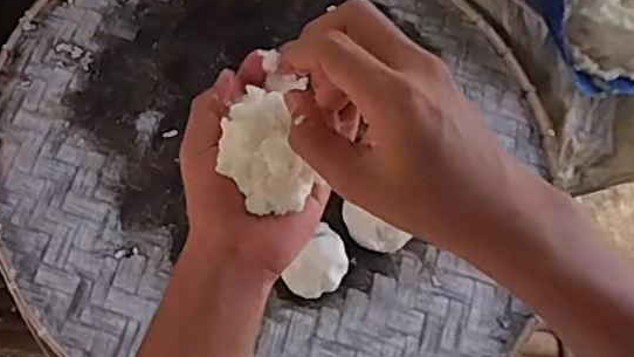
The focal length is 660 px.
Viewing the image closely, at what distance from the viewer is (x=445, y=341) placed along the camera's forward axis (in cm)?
81.8

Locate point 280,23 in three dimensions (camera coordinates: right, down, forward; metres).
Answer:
(-0.054, -0.214, 0.909)

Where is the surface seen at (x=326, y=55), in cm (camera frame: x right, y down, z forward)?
(0.3, -6.3, 34.3)

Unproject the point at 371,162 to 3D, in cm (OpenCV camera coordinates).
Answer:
(2.4, -0.9, 35.1)

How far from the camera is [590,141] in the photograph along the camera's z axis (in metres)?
1.03

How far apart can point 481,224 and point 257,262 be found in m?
0.14

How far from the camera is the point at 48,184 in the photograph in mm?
750

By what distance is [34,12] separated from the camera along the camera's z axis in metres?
0.81

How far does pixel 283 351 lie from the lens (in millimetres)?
769

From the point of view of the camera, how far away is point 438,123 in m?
0.34

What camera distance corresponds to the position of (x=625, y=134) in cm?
108.1

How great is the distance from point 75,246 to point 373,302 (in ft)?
1.13

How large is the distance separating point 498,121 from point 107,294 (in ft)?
1.77

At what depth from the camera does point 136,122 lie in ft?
2.66

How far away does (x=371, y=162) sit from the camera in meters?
0.35
